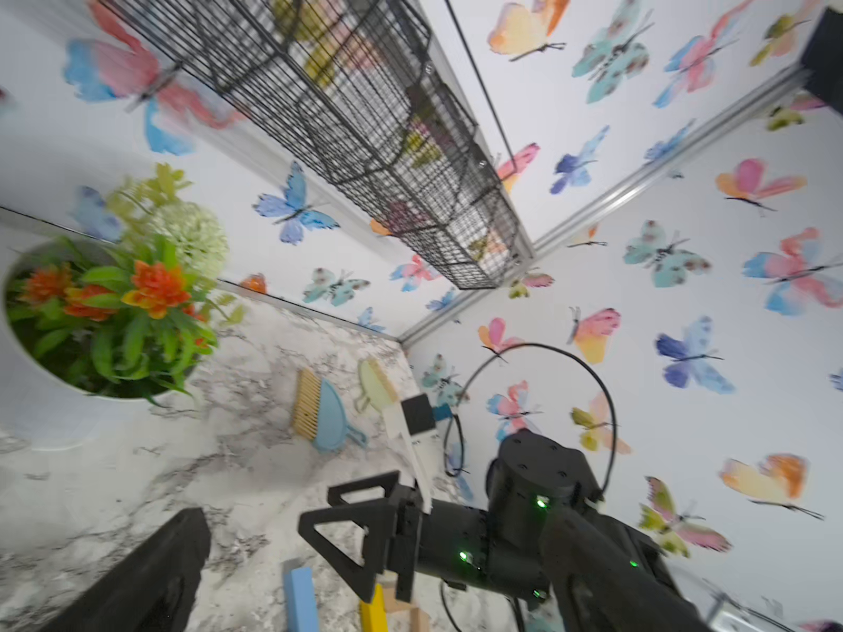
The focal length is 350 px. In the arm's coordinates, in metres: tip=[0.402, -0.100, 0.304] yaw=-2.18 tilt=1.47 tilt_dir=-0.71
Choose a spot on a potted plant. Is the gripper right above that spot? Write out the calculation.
Potted plant: at (100, 338)
Where the gripper would land: below the picture
Error right in the picture ~ -0.088 m
Error up in the picture ~ 0.120 m
Picture right, in the arm's axes = (cos(yaw), sin(yaw)) = (cos(-2.18), sin(-2.18)) = (-0.572, -0.820)
Picture up, in the arm's axes = (-sin(yaw), cos(yaw)) = (0.820, -0.572)
Move = error right * picture right + error up * picture up = -0.088 * (-0.572, -0.820) + 0.120 * (0.820, -0.572) = (0.149, 0.004) m
New position = tip + move = (0.402, -0.100) + (0.149, 0.004) = (0.551, -0.096) m
Distance to move = sqrt(0.149**2 + 0.004**2) = 0.149 m
Lined up (within 0.02 m)? 0.149 >= 0.02, so no
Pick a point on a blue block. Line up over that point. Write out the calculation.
Blue block: at (300, 595)
Where the gripper would land: below the picture
Error right in the picture ~ 0.192 m
Error up in the picture ~ 0.100 m
Picture right, in the arm's axes = (cos(yaw), sin(yaw)) = (cos(-2.18), sin(-2.18)) = (-0.572, -0.820)
Picture up, in the arm's axes = (-sin(yaw), cos(yaw)) = (0.820, -0.572)
Move = error right * picture right + error up * picture up = 0.192 * (-0.572, -0.820) + 0.100 * (0.820, -0.572) = (-0.028, -0.215) m
New position = tip + move = (0.402, -0.100) + (-0.028, -0.215) = (0.374, -0.315) m
Distance to move = sqrt((-0.028)**2 + (-0.215)**2) = 0.217 m
Lined up to begin with (within 0.02 m)? 0.217 >= 0.02, so no
